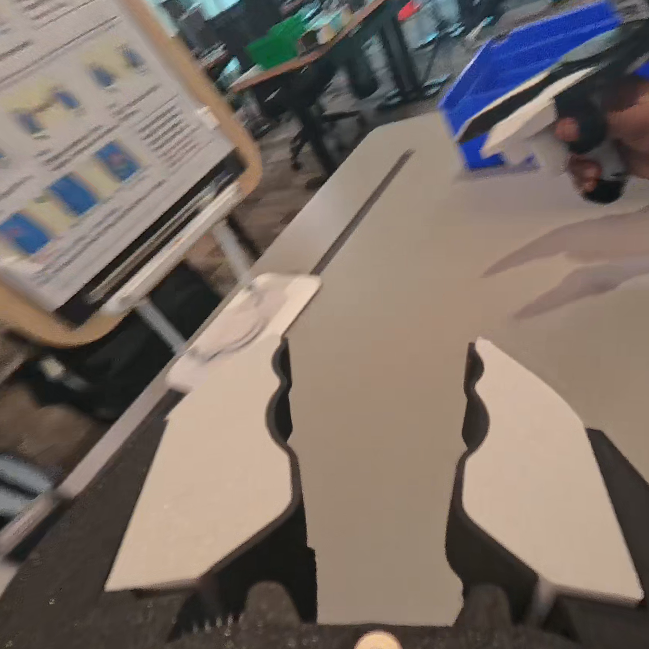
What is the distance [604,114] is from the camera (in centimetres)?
31.0

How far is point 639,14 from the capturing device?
31.4 cm

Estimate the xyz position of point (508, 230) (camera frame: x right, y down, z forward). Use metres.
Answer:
(0.225, -0.110, 0.493)

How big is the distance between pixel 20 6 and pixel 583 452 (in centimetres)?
56.8

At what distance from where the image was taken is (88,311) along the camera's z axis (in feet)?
1.503

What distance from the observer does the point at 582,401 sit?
11.71 inches

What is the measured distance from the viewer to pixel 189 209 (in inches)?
20.64

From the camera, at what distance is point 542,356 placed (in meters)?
0.345

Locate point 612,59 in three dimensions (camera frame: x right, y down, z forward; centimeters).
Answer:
(20.9, -18.7, 29.8)

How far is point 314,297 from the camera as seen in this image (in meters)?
0.605

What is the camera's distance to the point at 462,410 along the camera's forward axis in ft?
1.144

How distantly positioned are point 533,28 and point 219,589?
81.5 centimetres

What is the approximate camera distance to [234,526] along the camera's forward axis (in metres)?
0.068

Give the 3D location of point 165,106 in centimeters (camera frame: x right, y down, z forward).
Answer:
(-16.4, -22.8, 51.6)
